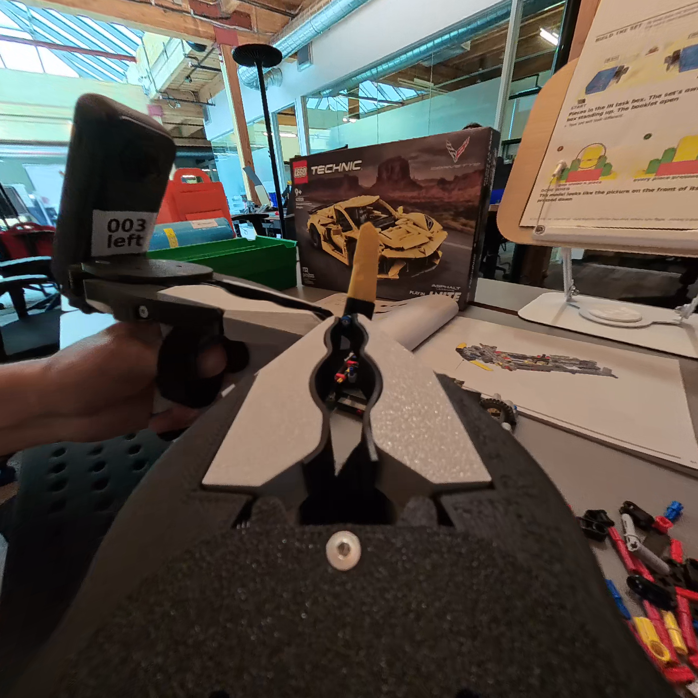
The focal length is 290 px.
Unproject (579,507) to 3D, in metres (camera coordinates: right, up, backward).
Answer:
(0.155, -0.107, -0.197)

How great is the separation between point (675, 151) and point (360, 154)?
1.324 ft

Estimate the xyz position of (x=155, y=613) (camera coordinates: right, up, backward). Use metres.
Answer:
(-0.028, -0.039, -0.043)

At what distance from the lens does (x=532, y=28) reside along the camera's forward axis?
3.48 meters

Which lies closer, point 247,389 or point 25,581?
point 247,389

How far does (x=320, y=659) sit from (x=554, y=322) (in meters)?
0.52

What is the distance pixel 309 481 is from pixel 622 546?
212 mm

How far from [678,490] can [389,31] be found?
5396 millimetres

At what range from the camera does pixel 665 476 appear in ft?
0.70

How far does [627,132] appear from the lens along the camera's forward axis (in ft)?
1.14

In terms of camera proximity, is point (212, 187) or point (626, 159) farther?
point (212, 187)

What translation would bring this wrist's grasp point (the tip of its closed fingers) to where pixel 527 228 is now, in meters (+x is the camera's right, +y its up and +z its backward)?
(0.257, 0.158, -0.269)

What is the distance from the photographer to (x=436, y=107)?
3.81 meters

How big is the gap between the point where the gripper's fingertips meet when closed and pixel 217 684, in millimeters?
130

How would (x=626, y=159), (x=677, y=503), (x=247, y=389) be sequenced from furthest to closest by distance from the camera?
(x=626, y=159), (x=677, y=503), (x=247, y=389)

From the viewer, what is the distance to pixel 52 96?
4550 millimetres

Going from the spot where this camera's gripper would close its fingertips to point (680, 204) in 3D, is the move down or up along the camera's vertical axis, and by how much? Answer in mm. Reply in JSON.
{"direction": "up", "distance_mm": 140}

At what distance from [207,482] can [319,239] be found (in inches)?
24.44

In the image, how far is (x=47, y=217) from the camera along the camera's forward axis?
4.29 metres

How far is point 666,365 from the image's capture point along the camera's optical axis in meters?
0.33

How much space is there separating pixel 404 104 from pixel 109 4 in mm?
3860

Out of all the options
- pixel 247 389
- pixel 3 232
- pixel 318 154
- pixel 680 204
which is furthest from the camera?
pixel 3 232

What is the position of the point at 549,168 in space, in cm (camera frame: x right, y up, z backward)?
(27.6, 24.8, -40.3)

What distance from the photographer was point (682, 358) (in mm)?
346

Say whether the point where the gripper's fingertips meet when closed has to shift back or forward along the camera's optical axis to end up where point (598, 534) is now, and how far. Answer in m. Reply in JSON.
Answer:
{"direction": "forward", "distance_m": 0.024}

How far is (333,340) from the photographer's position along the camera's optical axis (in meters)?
0.12

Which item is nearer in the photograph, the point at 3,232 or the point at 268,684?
the point at 268,684
